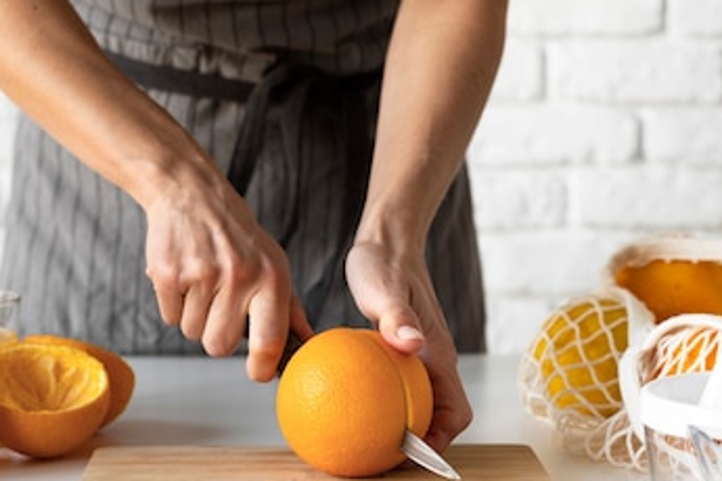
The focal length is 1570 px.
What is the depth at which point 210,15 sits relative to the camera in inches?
56.9

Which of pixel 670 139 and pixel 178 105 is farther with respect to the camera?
pixel 670 139

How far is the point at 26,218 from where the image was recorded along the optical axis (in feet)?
5.22

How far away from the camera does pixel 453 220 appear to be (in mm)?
1592

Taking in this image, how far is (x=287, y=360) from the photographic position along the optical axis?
103 centimetres

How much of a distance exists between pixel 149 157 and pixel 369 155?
0.51 meters

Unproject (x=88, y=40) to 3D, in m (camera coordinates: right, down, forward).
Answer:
(-0.19, -0.14, 1.11)

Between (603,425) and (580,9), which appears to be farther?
(580,9)

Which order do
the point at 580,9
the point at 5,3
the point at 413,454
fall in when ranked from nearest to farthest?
the point at 413,454
the point at 5,3
the point at 580,9

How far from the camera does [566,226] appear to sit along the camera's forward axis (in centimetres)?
214

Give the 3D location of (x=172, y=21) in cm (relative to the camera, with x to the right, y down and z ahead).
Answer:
(-17, -20, 145)

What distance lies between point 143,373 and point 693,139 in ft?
3.57

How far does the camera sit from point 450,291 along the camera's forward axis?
62.6 inches

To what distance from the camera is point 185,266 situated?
981mm

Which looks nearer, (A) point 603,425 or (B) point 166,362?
(A) point 603,425

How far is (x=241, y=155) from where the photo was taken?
145 centimetres

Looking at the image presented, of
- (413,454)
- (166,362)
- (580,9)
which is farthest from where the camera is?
(580,9)

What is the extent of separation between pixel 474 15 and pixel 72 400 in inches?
17.5

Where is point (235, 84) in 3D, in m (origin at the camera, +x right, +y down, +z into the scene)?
(-0.12, -0.15, 1.47)

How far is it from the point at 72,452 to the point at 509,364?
0.47 metres

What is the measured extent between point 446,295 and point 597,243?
611 millimetres

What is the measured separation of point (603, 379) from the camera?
1.05 m

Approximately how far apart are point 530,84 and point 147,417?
3.65ft
